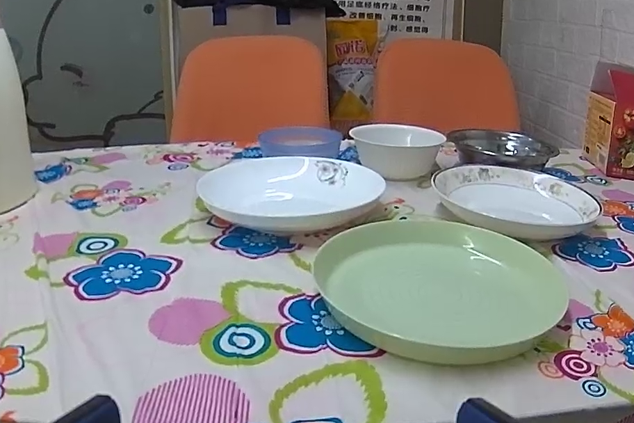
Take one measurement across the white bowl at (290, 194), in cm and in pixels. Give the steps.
Real size ≈ 17.1 cm
Opposite edges: (198, 195), (380, 195)
Size in the image = 380 − 198 = 182 px
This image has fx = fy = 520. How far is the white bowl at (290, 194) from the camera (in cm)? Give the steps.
Depth = focal length × real size / size in the image = 520 × 17.1 / 182 = 48.9 cm
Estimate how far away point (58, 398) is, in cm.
26.0
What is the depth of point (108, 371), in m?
0.284
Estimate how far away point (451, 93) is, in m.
1.137
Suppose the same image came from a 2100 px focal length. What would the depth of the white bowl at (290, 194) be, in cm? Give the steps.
Depth = focal length × real size / size in the image = 2100 × 17.1 / 182 = 197.3 cm
